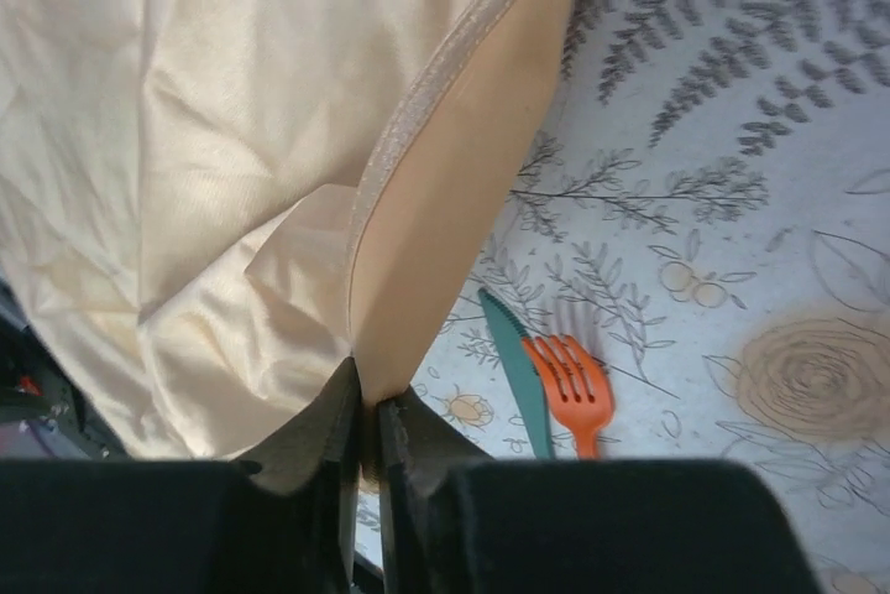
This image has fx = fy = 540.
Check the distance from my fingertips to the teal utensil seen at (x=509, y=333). About 7.1 centimeters.
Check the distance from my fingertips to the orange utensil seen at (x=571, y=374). About 8.4 centimeters.
